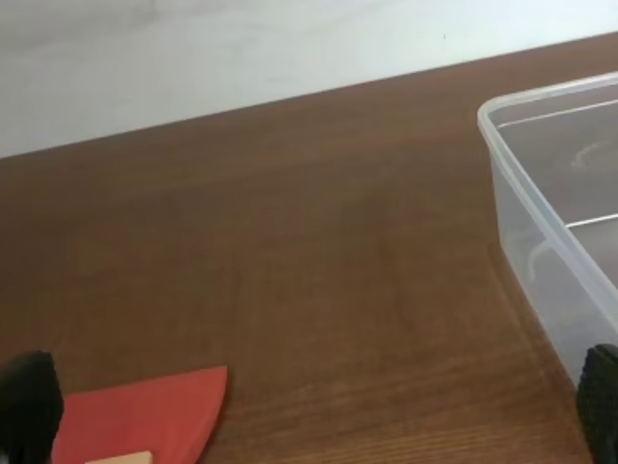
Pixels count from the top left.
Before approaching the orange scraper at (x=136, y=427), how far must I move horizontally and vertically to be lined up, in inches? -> left: 3.8 inches, down: 6.5 inches
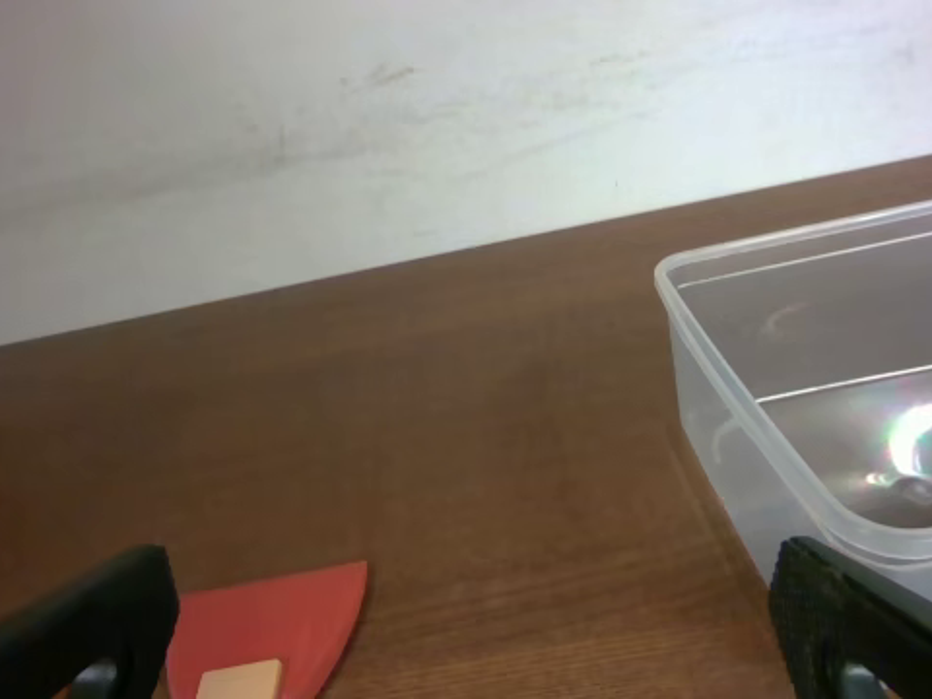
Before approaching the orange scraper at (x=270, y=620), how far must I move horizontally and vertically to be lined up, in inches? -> left: 3.7 inches, down: 6.4 inches
